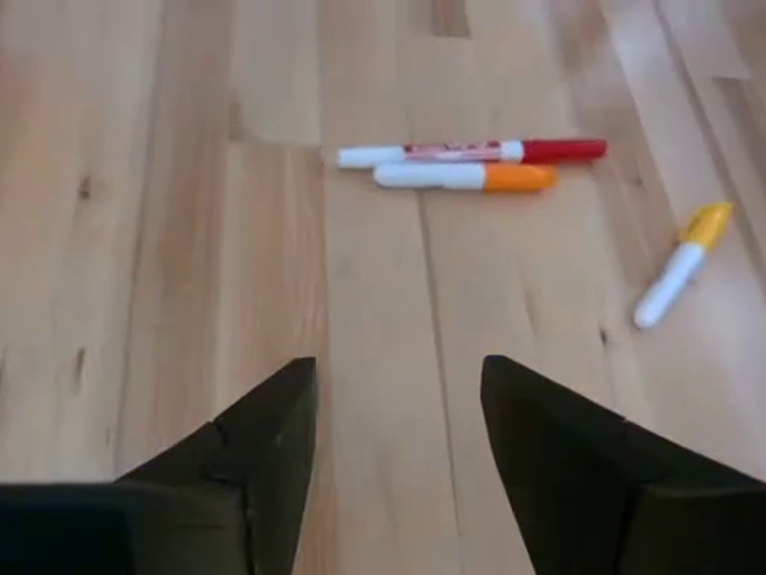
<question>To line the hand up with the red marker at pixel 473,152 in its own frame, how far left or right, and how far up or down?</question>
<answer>It's 4.3 cm right and 3.4 cm up.</answer>
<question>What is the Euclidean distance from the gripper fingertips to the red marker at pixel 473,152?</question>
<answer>About 16.4 cm straight-line.</answer>
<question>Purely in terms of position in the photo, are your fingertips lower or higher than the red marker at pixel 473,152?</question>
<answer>In the photo, the fingertips appear lower than the red marker at pixel 473,152.</answer>
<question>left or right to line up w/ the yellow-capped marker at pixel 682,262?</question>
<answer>Right for the yellow-capped marker at pixel 682,262.</answer>
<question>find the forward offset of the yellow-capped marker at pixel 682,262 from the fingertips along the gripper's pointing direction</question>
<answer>The yellow-capped marker at pixel 682,262: 13.1 cm.</answer>
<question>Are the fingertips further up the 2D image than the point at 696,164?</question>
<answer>No.</answer>
